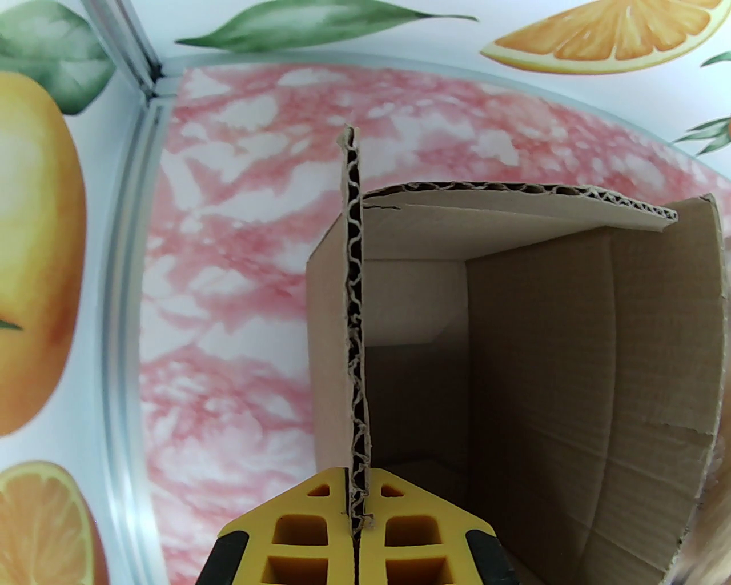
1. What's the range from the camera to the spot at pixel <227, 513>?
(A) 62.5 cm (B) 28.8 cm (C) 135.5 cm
B
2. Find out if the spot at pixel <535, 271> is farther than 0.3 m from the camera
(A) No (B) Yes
A
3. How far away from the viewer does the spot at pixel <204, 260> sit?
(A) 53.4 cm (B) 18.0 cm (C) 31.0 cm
C
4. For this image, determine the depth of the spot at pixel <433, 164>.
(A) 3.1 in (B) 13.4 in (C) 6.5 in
B
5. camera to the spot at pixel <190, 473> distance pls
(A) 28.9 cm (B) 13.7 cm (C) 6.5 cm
A
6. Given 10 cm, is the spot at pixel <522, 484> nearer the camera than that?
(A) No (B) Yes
A
